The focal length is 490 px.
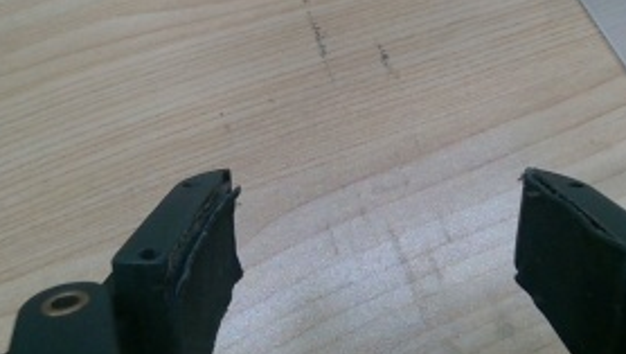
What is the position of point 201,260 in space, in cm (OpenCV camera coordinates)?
(-1.8, 1.4, 8.2)

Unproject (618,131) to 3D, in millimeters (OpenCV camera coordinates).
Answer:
(103, -15, 160)

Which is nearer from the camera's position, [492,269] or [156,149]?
[492,269]

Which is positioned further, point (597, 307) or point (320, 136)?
point (320, 136)

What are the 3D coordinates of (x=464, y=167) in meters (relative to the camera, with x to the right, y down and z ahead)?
(0.051, -0.003, 0.163)

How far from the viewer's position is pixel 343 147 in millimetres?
172

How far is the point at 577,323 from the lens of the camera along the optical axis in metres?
0.082

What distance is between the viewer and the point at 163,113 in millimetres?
187

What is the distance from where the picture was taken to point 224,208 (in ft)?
0.306

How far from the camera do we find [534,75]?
172 mm

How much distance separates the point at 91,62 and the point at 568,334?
0.632 ft

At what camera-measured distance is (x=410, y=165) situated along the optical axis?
166 mm

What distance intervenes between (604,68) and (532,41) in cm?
2.6

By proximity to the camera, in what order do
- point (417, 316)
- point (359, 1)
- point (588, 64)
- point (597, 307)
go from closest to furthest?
point (597, 307) → point (417, 316) → point (588, 64) → point (359, 1)

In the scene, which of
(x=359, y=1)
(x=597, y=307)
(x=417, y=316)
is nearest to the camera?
(x=597, y=307)

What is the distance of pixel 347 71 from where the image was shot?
0.599 feet

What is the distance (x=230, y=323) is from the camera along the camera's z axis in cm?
15.6

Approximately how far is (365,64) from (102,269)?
118 millimetres

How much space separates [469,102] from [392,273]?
6.7cm

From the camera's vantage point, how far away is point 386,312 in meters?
0.151

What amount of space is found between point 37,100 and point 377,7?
0.459 feet

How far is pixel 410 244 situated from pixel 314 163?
0.142ft

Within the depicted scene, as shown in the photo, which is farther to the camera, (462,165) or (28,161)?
(28,161)
